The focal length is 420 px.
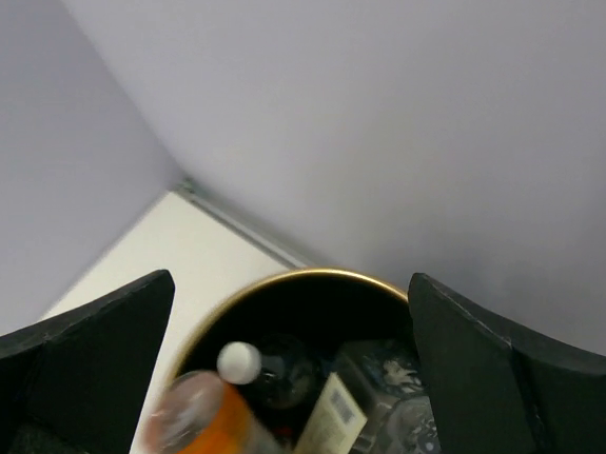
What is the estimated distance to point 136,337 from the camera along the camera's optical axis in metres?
0.12

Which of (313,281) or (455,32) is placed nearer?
(455,32)

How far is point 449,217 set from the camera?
33.5 cm

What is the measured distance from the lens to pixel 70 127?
553 millimetres

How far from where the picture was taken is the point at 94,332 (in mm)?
96

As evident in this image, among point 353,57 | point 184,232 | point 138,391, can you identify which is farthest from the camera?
point 184,232

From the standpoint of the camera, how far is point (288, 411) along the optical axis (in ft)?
1.25

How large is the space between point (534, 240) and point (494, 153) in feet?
0.27

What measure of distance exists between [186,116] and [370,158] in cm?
28.7

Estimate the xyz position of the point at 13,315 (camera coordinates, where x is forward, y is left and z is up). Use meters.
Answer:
(0.623, 0.441, -0.135)

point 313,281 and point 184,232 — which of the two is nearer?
point 313,281

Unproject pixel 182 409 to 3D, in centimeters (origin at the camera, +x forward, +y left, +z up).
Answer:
(26.2, 7.7, -11.6)

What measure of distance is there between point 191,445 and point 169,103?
0.42 metres

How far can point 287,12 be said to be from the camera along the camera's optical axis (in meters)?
0.27

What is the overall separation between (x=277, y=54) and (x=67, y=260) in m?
0.52

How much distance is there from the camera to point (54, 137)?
0.55 meters

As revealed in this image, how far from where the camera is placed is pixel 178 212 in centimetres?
73.3
